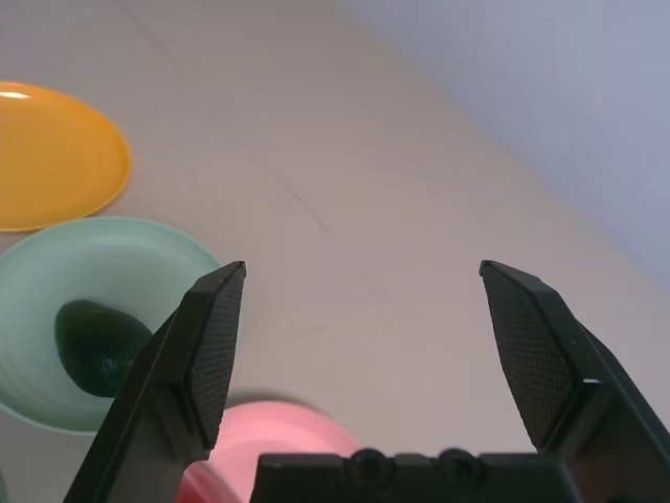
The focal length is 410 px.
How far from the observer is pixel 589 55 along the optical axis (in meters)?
0.680

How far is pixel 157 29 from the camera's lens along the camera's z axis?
0.630 m

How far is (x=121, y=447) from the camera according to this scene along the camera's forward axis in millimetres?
67

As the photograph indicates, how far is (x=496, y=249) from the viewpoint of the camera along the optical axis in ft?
2.132

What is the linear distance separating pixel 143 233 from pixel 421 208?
402 millimetres

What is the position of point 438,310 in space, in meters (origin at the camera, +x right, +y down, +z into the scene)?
(0.135, 0.074, 0.513)

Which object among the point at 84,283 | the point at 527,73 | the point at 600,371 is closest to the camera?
the point at 600,371

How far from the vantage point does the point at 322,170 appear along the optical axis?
58.9 cm

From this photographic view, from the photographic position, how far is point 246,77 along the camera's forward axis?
656mm

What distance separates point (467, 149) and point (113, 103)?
0.635 meters

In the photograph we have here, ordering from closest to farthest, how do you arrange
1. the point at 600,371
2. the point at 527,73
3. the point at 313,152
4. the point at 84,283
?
the point at 600,371, the point at 84,283, the point at 313,152, the point at 527,73

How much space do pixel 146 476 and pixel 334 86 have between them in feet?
2.524

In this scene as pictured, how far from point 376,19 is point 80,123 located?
2.229ft

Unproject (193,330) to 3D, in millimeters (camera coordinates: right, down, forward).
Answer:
(-30, 18, 91)

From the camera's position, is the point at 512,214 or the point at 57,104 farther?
the point at 512,214

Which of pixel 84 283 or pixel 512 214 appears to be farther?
pixel 512 214

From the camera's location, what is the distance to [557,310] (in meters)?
0.094

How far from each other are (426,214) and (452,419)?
31.1 centimetres

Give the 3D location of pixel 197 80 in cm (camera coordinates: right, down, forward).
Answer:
(-19.2, -24.9, 59.6)

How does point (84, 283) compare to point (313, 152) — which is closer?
point (84, 283)

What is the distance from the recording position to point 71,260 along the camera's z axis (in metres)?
0.354

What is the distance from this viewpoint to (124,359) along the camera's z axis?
28.5cm

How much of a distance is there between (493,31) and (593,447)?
84.8cm
